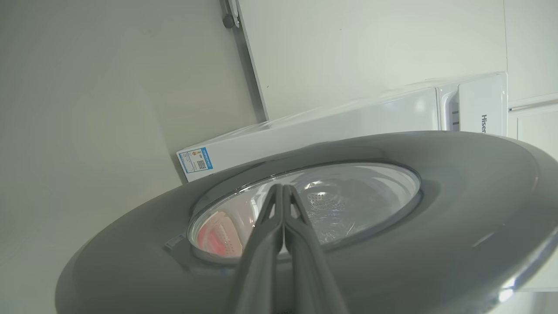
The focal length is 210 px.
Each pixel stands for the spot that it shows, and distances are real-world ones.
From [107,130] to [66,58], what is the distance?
0.174 meters

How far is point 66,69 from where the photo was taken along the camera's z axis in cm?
44.0

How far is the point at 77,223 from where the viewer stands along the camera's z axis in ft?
1.318

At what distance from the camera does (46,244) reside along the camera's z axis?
350 mm

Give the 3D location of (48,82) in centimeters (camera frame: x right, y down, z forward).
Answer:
(-46.4, -14.4, 40.3)

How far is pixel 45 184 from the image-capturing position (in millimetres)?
367

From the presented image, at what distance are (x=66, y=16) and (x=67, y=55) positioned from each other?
10.0 cm

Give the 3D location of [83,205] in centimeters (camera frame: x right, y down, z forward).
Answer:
(-39.6, 10.4, 41.9)

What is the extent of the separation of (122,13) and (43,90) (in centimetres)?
35.8

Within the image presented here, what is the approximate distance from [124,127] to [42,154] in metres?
0.185

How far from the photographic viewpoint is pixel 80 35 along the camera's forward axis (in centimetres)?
47.9

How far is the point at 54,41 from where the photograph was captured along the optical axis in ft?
1.391

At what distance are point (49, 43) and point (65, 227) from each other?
381 millimetres

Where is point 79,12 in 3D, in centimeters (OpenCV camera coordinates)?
(-48.6, -34.5, 48.4)

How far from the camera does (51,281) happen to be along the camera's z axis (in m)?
0.339

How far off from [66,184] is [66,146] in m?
0.077

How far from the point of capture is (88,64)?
1.599 feet

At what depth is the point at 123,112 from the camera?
547mm
